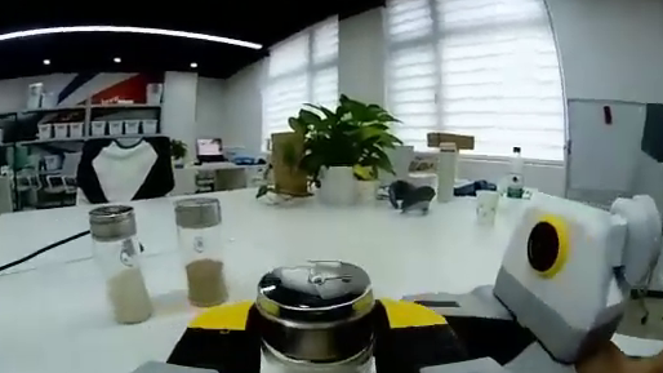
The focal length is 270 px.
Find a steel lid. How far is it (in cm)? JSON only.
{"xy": [317, 292], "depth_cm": 8.9}
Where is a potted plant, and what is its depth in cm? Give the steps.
Position in the image: (350, 137)
Endpoints: (308, 172), (383, 109)
Size in pixels = sqrt((383 - 308)^2 + (172 - 109)^2) = 98 px
True size ≈ 32.1 cm
Distance = focal length * true size / size in pixels = 270 * 32.1 / 98 = 88.4 cm
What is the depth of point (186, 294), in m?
0.297
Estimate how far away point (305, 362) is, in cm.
8.0
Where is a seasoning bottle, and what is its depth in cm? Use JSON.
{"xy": [197, 214], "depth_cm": 26.7}
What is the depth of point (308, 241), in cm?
53.1
